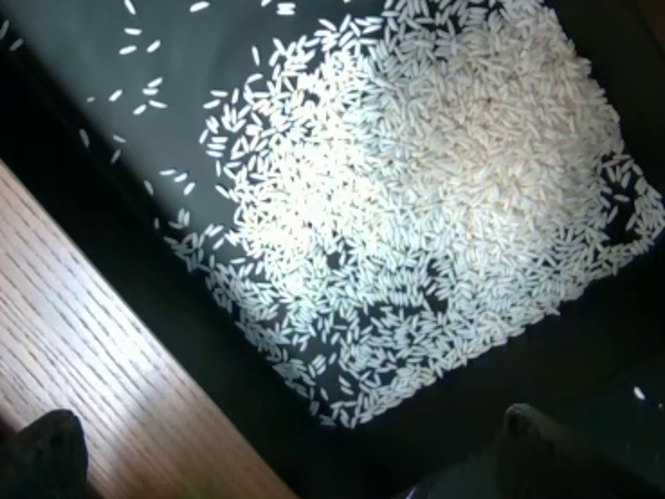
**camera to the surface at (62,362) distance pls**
It's 0.25 metres away.

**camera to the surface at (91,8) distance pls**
It's 0.21 metres away.

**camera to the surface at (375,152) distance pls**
It's 0.23 metres away.

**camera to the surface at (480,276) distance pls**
It's 0.24 metres away.

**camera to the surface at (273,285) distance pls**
It's 0.24 metres away.

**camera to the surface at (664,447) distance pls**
It's 0.27 metres away.

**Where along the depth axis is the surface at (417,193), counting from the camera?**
The depth is 0.23 metres.

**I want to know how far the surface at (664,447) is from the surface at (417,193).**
Straight line: 0.16 metres.

